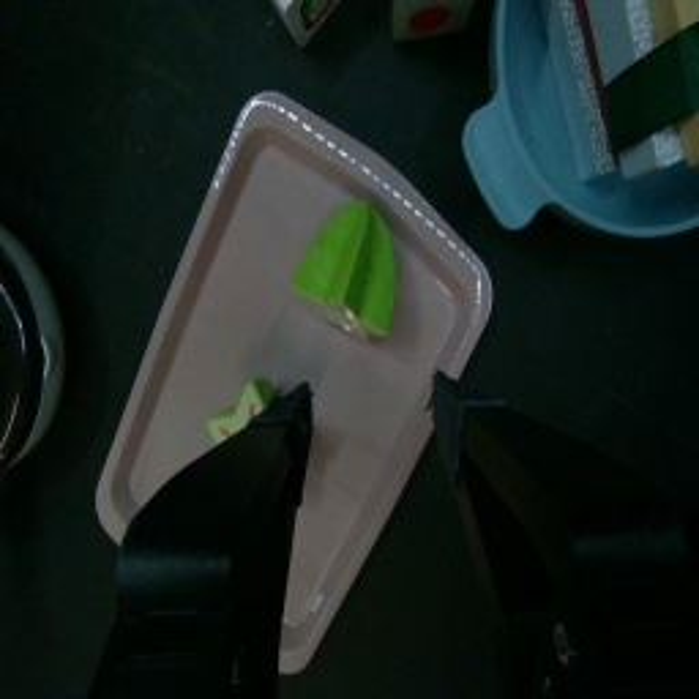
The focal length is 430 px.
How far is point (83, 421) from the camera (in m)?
0.259
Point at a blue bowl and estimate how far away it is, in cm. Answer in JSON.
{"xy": [517, 151], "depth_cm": 16.8}
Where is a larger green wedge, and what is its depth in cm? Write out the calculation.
Location: (348, 274)
Edge pixels: (314, 240), (395, 290)
Size in the image = sqrt((395 - 314)**2 + (290 - 240)**2) = 95 px
Real size ~ 4.3 cm
Depth = focal length * real size / size in the image = 430 * 4.3 / 95 = 19.5 cm
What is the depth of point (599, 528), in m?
0.071
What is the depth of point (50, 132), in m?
0.240
